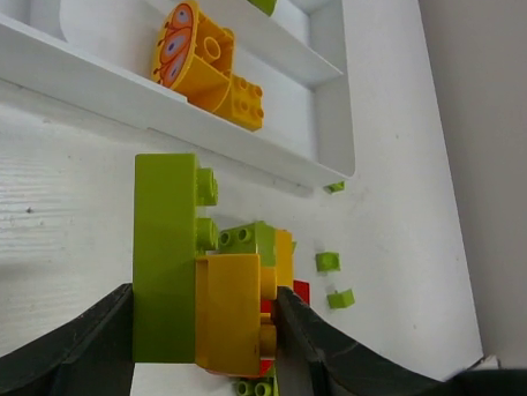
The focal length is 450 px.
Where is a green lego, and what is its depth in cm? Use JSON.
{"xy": [172, 186], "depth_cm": 13.8}
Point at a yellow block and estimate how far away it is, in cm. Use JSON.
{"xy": [235, 337], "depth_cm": 12.1}
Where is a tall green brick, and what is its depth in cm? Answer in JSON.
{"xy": [256, 238], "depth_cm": 28.6}
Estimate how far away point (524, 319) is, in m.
0.655
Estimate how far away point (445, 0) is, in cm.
70.7
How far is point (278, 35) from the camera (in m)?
0.344
